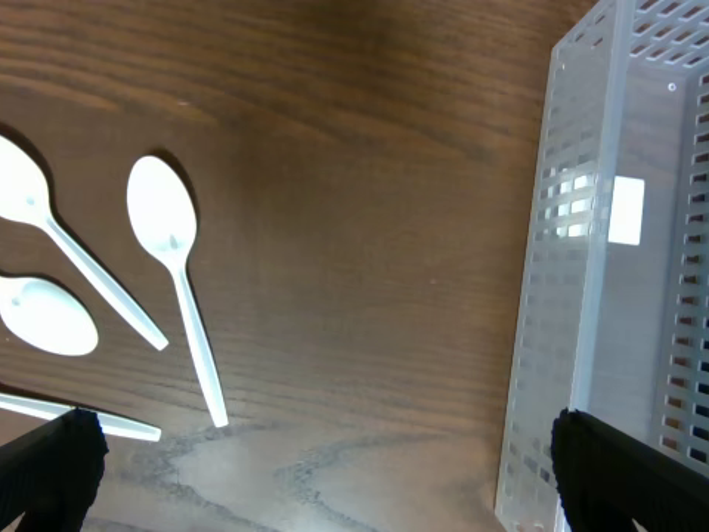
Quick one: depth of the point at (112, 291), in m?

0.281 metres

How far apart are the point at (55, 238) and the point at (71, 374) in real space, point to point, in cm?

8.3 centimetres

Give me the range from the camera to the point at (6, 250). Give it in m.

0.271 metres

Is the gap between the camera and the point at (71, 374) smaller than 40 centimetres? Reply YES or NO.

YES

